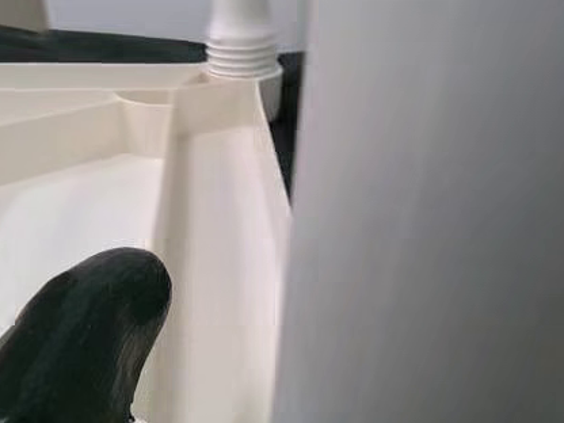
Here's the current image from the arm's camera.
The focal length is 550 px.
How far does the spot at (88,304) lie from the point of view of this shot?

Roughly 7.3 cm.

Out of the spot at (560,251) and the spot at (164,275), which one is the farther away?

The spot at (164,275).

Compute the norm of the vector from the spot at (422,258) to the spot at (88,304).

Roughly 4.6 cm.

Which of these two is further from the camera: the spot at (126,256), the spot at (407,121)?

The spot at (126,256).

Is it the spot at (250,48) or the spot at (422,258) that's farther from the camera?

The spot at (250,48).

